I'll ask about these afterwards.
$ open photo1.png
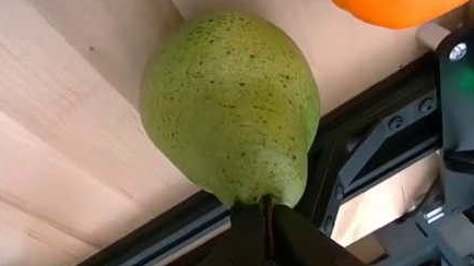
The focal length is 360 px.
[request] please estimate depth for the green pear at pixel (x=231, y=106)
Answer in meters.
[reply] 0.113
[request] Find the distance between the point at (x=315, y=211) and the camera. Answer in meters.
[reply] 0.186
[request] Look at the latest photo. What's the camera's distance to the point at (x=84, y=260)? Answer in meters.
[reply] 0.237
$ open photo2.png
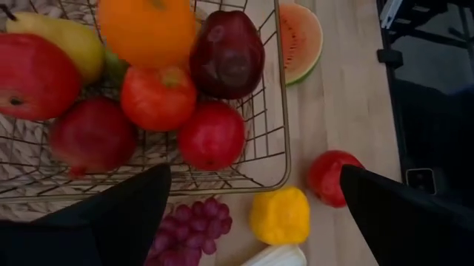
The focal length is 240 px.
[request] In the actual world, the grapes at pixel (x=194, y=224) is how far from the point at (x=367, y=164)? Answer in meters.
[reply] 0.316
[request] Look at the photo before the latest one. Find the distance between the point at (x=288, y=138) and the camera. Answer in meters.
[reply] 0.115
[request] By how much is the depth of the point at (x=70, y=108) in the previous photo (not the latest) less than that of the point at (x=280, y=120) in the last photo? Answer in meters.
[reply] 0.218
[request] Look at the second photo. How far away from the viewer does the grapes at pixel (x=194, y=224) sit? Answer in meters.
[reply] 0.264
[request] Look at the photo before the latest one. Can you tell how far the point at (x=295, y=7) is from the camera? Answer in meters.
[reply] 0.169
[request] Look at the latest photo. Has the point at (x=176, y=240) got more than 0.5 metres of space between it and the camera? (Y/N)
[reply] N
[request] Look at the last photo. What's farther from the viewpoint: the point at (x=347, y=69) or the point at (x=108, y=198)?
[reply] point at (x=347, y=69)
